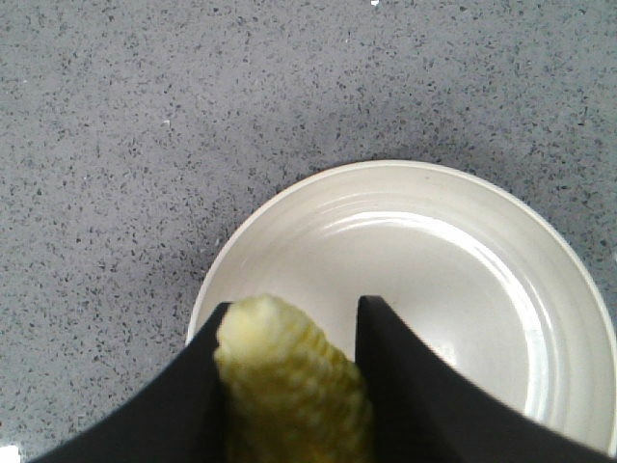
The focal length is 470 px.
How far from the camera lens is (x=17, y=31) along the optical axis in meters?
0.294

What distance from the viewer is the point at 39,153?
11.05 inches

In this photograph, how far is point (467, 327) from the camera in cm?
23.9

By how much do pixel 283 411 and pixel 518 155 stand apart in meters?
0.227

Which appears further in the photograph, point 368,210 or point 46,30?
point 46,30

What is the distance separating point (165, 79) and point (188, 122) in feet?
0.101

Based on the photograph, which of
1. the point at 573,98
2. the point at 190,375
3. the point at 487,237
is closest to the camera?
the point at 190,375

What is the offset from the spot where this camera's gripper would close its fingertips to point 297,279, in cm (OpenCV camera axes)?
(-0.1, 0.6, 12.6)

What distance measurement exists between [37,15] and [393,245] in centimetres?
25.6

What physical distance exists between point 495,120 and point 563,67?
47mm

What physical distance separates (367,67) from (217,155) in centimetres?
9.9

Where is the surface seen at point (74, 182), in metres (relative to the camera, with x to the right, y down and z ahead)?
(-0.129, -0.015, 0.276)

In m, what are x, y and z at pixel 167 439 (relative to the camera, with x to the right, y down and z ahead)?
(-0.017, 0.030, 0.063)

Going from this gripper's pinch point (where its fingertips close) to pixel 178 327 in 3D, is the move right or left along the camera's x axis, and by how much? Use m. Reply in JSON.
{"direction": "left", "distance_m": 0.065}

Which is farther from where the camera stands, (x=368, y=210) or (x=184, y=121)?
(x=184, y=121)

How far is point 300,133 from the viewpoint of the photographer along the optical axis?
0.877ft

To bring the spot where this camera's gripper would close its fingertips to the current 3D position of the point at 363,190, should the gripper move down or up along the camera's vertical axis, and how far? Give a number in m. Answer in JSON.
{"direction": "up", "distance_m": 0.040}

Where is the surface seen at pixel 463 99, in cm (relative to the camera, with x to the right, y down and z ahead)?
(9.0, -6.0, 26.2)

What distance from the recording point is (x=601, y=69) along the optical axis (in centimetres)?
25.9

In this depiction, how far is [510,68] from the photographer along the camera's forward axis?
10.36 inches

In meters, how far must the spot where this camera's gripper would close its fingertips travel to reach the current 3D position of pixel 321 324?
0.124

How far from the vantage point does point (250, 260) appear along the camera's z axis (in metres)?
0.239

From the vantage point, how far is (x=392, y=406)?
0.072m

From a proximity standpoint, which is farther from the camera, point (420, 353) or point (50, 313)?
point (50, 313)

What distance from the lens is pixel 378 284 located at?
9.65 inches

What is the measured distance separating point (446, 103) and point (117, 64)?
0.192 m

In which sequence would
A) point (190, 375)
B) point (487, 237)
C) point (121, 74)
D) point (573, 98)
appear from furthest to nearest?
point (121, 74), point (573, 98), point (487, 237), point (190, 375)
